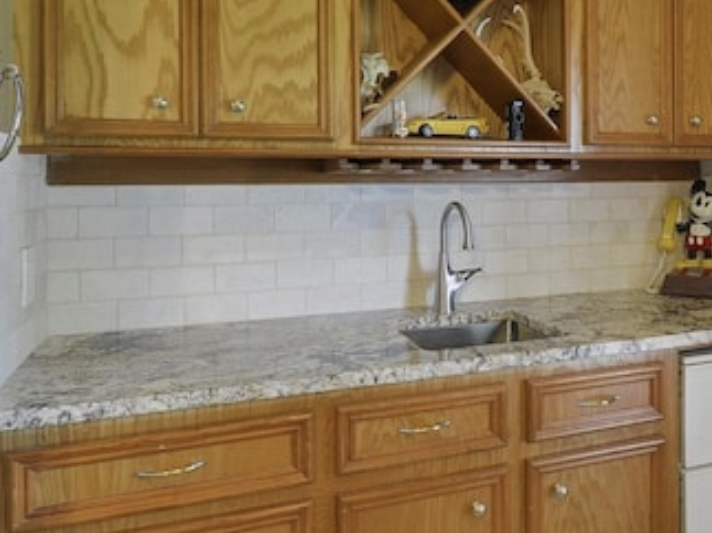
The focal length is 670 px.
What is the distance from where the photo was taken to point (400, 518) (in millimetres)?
1591

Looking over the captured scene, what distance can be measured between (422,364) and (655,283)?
123cm

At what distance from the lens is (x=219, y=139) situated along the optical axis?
1.70 metres

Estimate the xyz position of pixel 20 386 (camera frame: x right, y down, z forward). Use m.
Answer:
(-0.65, 0.23, 1.55)

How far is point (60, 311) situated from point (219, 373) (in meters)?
0.65

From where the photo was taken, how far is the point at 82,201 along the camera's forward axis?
196cm

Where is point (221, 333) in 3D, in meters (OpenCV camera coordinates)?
(-0.34, 0.17, 1.93)

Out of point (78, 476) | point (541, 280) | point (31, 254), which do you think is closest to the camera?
point (78, 476)

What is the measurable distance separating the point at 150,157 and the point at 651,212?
1.68m

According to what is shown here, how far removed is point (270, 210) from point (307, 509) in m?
0.87

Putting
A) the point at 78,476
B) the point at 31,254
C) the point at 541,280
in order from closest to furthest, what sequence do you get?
1. the point at 78,476
2. the point at 31,254
3. the point at 541,280

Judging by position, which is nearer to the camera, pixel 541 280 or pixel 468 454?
pixel 468 454

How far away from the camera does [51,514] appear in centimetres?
144

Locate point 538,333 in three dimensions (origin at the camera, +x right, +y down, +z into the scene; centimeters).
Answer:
(53, 19, 189)

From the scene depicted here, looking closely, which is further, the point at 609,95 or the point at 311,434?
the point at 609,95

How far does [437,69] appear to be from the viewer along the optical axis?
2.09 meters

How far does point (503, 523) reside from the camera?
164cm

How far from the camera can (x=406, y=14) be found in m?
2.03

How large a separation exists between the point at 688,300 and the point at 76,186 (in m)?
1.87

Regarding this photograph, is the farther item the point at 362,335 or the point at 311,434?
the point at 362,335

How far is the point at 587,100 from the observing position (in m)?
1.85

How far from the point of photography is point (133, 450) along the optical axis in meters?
1.45

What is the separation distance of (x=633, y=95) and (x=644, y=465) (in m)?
1.06
